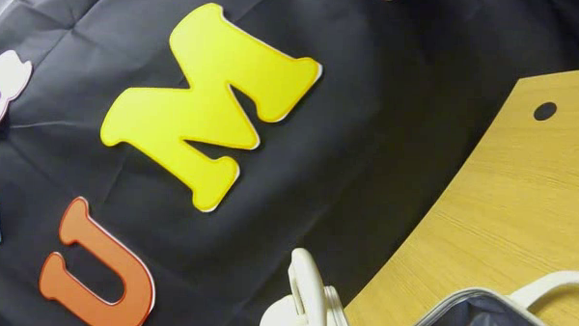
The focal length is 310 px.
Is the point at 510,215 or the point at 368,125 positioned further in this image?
the point at 368,125

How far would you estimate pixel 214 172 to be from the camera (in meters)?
0.528

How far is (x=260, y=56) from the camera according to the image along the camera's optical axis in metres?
0.522

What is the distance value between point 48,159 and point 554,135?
0.980m

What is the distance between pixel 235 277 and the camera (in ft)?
1.754

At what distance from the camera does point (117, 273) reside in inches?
20.60

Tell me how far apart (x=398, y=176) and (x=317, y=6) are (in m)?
0.404

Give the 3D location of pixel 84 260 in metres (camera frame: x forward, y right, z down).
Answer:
(0.522, -0.443, 0.209)

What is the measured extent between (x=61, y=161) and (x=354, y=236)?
24.82 inches

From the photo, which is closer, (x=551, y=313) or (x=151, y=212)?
(x=551, y=313)

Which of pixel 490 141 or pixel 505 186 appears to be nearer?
pixel 505 186

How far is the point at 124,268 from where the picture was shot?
52.4 cm

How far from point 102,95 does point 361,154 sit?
512 mm

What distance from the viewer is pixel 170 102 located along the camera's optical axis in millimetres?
520

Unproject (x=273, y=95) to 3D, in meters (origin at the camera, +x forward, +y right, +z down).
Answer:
(0.527, -0.028, -0.133)

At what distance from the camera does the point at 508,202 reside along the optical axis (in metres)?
0.396

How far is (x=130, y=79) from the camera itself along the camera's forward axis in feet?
1.690

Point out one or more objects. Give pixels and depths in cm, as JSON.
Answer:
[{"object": "wooden table", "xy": [543, 183], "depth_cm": 35.2}]
